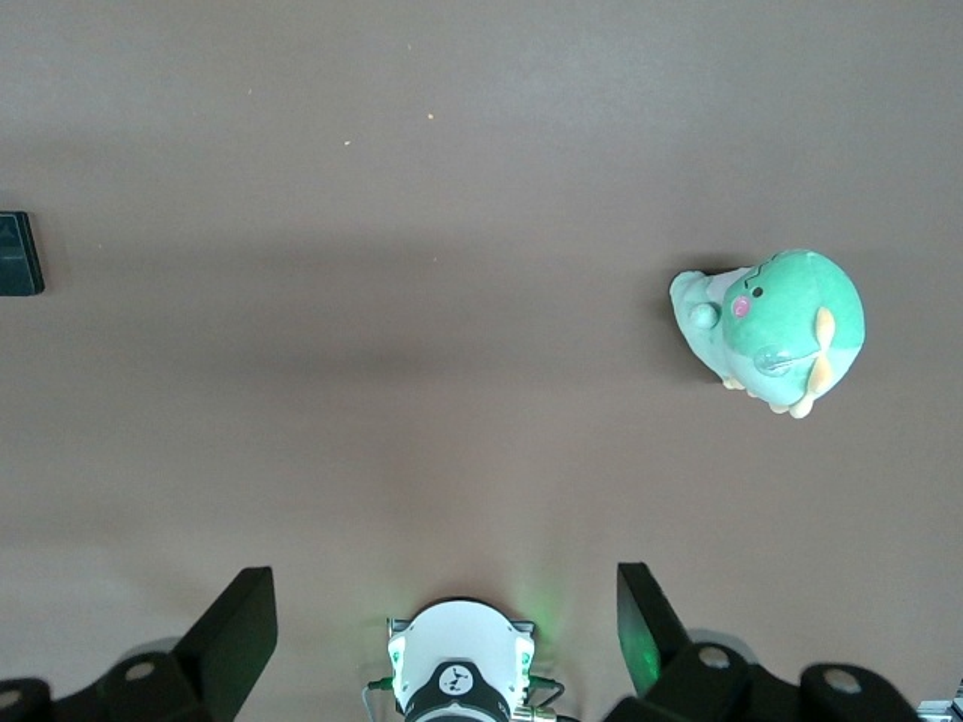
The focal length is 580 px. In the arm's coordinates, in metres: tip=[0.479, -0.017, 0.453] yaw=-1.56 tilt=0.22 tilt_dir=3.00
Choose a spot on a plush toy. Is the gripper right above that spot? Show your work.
Plush toy: at (777, 327)
Going straight down, the gripper lands at: (483, 277)
Offset right in the picture ≈ 0.224 m
Offset up in the picture ≈ -0.009 m
Picture right, in the arm's axes = (cos(yaw), sin(yaw)) = (cos(-1.56), sin(-1.56)) = (0.011, -1.000)
Picture up, in the arm's axes = (-sin(yaw), cos(yaw)) = (1.000, 0.011)
Move = offset right × picture right + offset up × picture up = 0.224 × (0.011, -1.000) + (-0.009) × (1.000, 0.011) = (-0.007, -0.224) m
Target = tip + move = (0.479, -0.017) + (-0.007, -0.224) = (0.472, -0.241) m
Length of the move = √((-0.007)² + (-0.224)²) = 0.224 m
Lined up (within 0.02 m)? 0.224 ≥ 0.02, so no
